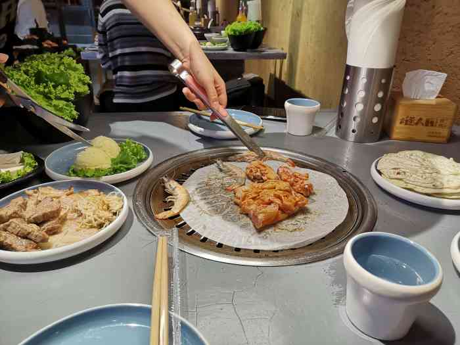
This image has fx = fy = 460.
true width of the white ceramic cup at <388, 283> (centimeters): 8.8
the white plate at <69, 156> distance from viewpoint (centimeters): 72.9
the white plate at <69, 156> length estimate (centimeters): 15.8
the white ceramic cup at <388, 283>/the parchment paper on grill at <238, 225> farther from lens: parchment paper on grill
